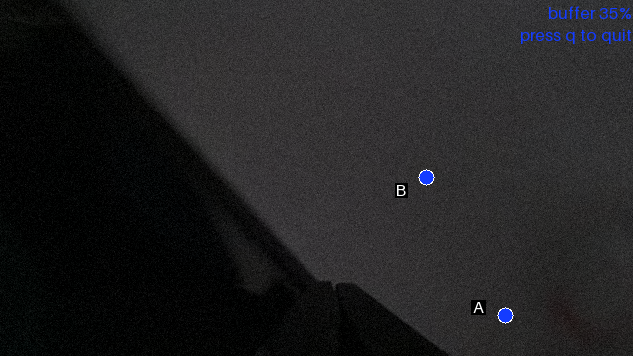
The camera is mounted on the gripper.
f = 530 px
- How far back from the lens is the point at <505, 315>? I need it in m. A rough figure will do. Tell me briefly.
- Depth: 0.23 m.
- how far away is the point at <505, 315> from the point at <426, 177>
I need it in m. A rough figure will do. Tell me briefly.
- 0.07 m or so.
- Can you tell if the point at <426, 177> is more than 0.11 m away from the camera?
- Yes.
